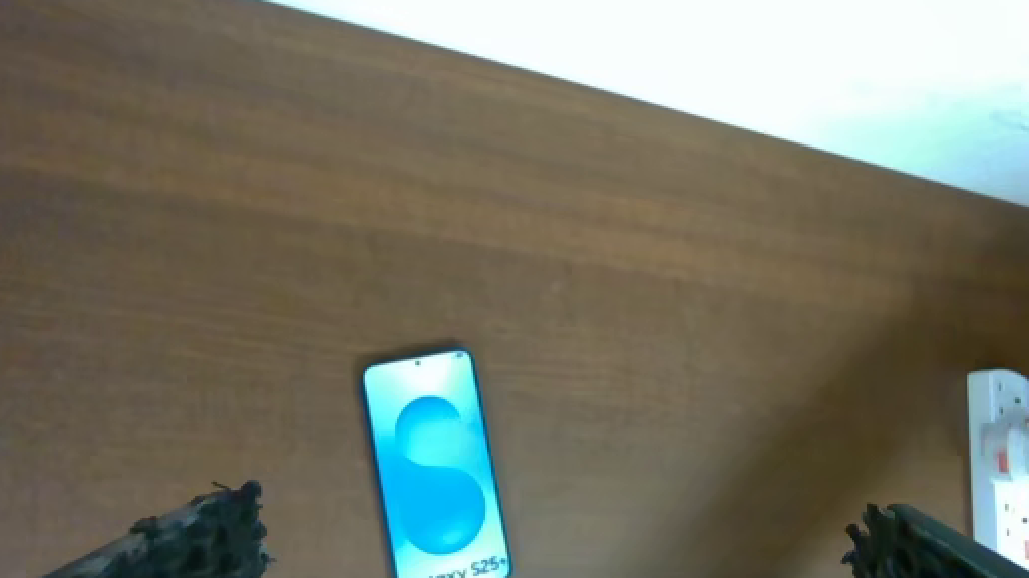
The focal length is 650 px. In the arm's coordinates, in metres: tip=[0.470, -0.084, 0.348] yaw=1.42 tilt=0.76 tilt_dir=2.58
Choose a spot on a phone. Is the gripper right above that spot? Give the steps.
Phone: pixel (444, 522)
Spot straight below the gripper: (371, 470)
Offset right in the picture: about 0.047 m
Offset up in the picture: about -0.032 m
Picture right, in the arm's axes = (cos(yaw), sin(yaw)) = (cos(1.42), sin(1.42)) = (0.150, 0.989)
Picture up, in the arm's axes = (-sin(yaw), cos(yaw)) = (-0.989, 0.150)
Move = offset right * picture right + offset up * picture up = 0.047 * (0.150, 0.989) + (-0.032) * (-0.989, 0.150) = (0.039, 0.042) m
Goal = tip + move = (0.470, -0.084) + (0.039, 0.042) = (0.509, -0.042) m
Length of the move = sqrt(0.039^2 + 0.042^2) = 0.057 m
Lined up (within 0.02 m)? 0.057 >= 0.02, so no
